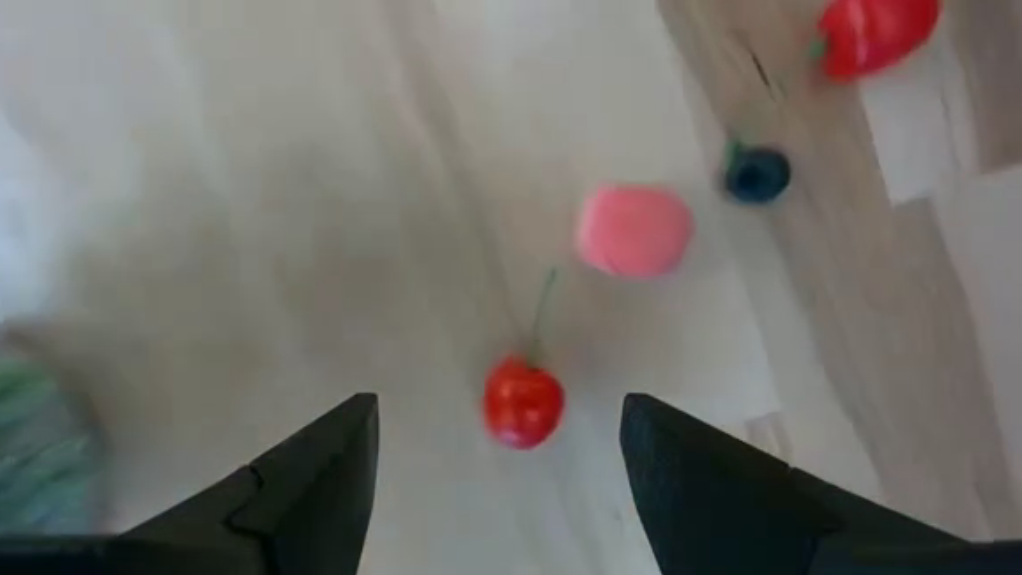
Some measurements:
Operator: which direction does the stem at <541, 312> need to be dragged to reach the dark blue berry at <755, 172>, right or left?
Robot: Right
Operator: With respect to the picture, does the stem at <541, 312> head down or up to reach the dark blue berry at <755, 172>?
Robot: Up
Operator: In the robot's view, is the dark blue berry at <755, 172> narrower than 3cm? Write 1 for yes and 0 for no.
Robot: 1
